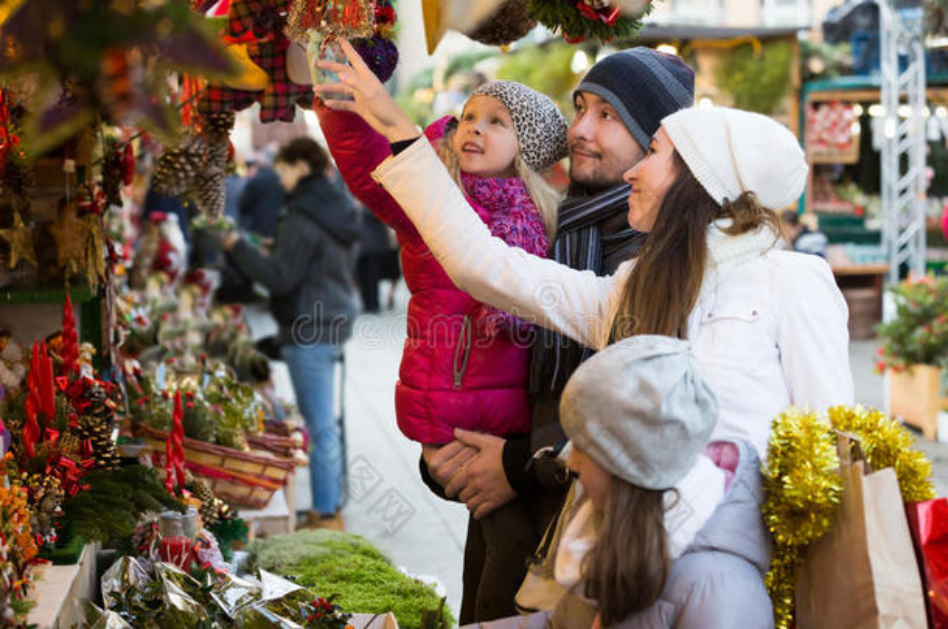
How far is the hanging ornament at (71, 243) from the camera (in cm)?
304.7
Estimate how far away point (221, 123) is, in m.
3.50
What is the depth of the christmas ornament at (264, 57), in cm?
283.2
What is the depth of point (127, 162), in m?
3.37
